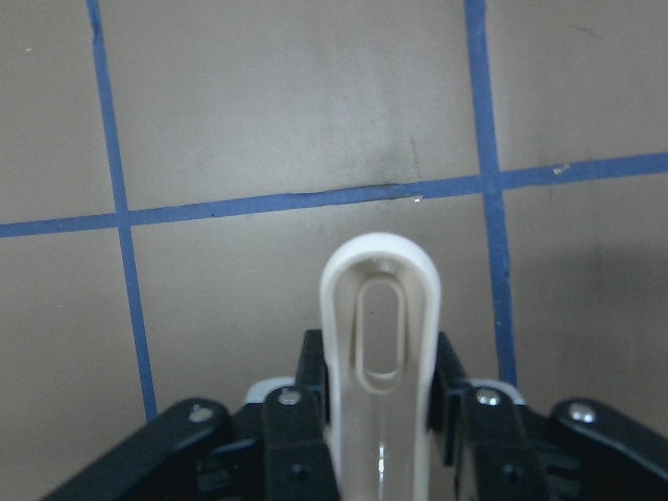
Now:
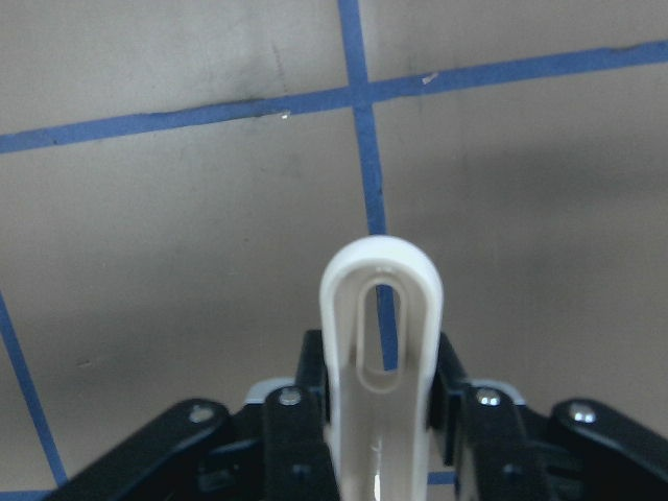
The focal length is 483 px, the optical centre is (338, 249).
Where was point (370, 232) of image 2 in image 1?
[494, 313]
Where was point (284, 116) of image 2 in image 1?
[416, 199]
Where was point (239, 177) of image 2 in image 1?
hidden
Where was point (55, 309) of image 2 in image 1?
[191, 363]
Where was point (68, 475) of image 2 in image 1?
out of view
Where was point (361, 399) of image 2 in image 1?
moved
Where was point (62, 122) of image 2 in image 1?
[220, 198]
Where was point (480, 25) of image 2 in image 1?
[614, 121]
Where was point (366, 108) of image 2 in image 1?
[497, 194]
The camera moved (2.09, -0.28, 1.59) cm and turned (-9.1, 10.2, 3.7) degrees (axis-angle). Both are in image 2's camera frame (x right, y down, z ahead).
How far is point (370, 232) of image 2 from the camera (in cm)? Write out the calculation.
In image 1: (494, 313)
Lens distortion: small
Corrected for the turn = (494, 313) rotated by (9.1, -10.2, -3.7) degrees = (404, 228)
Disparity in x = 404 − 370 = 34 px
Pixels from centre = 404 − 338 = 66 px
Depth = (focal length × move right − pixels from centre × move ahead) ÷ disparity = (483 × 2.09 − 66 × 1.59) ÷ 34 = (1009.47 − 104.94) ÷ 34 = 904.53 ÷ 34 = 26.6 cm
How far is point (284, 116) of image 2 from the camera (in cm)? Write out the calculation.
In image 1: (416, 199)
Lens distortion: small
Corrected for the turn = (416, 199) rotated by (9.1, -10.2, -3.7) degrees = (324, 118)
Disparity in x = 324 − 284 = 40 px
Pixels from centre = 324 − 338 = -14 px
Depth = (focal length × move right − pixels from centre × move ahead) ÷ disparity = (483 × 2.09 − (-14) × 1.59) ÷ 40 = (1009.47 − (-22.26)) ÷ 40 = 1031.73 ÷ 40 = 25.8 cm
